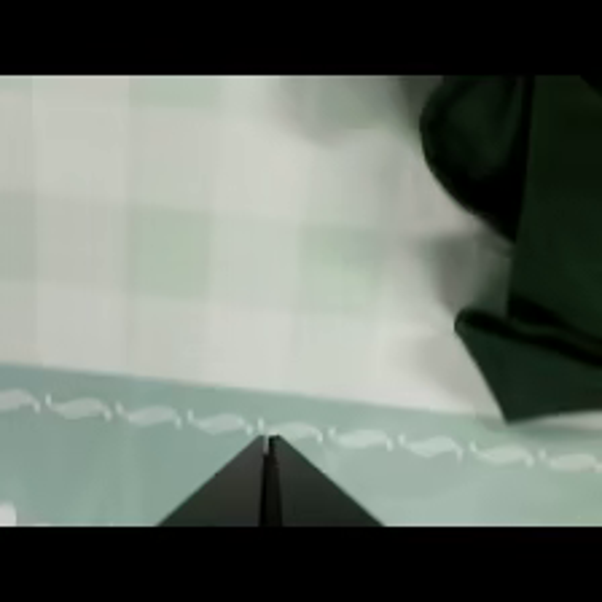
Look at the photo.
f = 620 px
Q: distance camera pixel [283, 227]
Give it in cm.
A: Approximately 28.7 centimeters
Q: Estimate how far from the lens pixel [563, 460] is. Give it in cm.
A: Approximately 32.5 centimeters
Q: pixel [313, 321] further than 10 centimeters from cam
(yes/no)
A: Yes
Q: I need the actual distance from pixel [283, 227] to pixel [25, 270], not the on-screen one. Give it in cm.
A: Approximately 12.5 centimeters
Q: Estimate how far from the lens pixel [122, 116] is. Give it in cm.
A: Approximately 27.1 centimeters
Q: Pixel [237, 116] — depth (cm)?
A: Approximately 27.0 centimeters
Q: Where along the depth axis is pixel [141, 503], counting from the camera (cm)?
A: Approximately 33.5 centimeters
